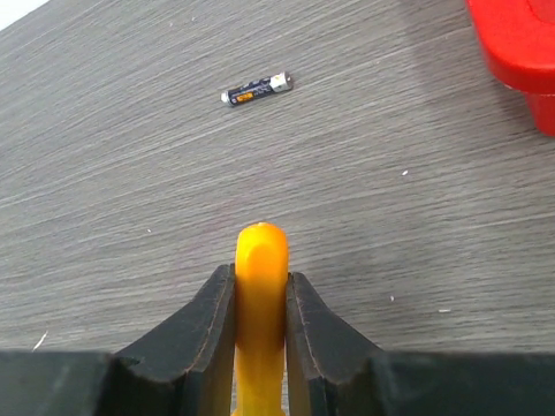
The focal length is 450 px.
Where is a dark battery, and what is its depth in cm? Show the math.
Position in the image: (281, 83)
Endpoints: (222, 100), (292, 79)
Size in the image = sqrt((292 - 222)**2 + (100 - 79)**2) = 73 px
Actual size ~ 4.3 cm
Depth = focal length * actual size / size in the image = 450 * 4.3 / 73 = 26.5 cm
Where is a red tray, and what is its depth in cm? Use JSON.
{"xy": [552, 12], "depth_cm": 19.2}
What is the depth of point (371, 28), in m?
0.24
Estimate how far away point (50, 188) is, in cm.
33.8
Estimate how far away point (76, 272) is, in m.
0.30
